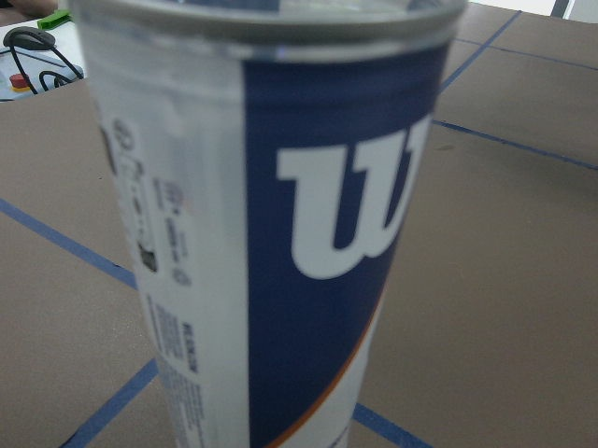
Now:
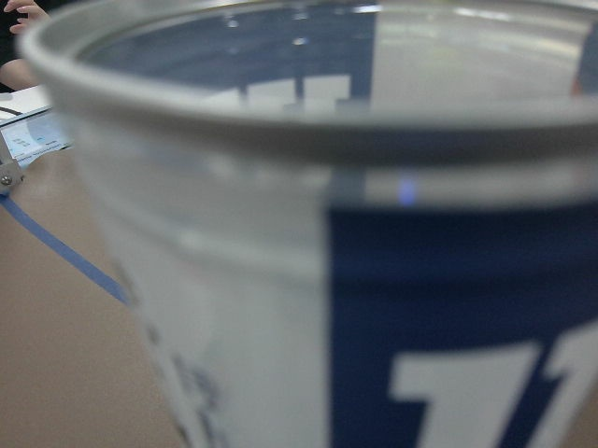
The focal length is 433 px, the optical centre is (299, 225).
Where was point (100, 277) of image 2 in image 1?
[34, 224]
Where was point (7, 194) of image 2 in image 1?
out of view
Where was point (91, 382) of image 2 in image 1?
[32, 312]
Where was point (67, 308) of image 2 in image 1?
[2, 251]
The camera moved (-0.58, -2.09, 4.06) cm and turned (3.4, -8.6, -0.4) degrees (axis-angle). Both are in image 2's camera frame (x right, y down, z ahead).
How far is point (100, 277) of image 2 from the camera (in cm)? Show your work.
Same point in image 1: (34, 224)
Lens distortion: small
With the camera's turn undone = (34, 224) rotated by (-3.4, 8.6, 0.4) degrees = (116, 247)
Parallax in y = 247 - 277 = -30 px
Pixels from centre = 247 - 225 = 22 px
Depth = (focal length · move down - pixels from centre · move ahead) / parallax = (433 · (-2.09) - 22 · 4.06) / (-30) = (-904.97 - 89.32) / (-30) = -994.29 / (-30) = 33.1 cm
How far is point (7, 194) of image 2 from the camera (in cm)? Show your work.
Same point in image 1: out of view, so can't triangulate
Depth ≈ 43.0 cm
